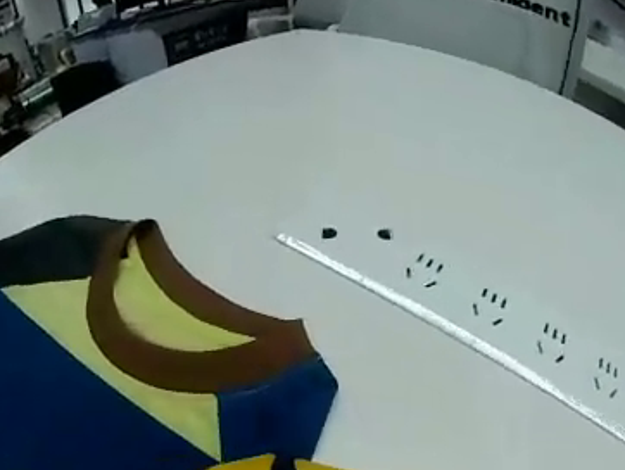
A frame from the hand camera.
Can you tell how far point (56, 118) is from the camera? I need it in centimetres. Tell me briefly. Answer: 288.2 centimeters or so.
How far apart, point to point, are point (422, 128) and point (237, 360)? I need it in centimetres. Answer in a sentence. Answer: It's about 28.8 centimeters.
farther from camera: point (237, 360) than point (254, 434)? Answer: Yes
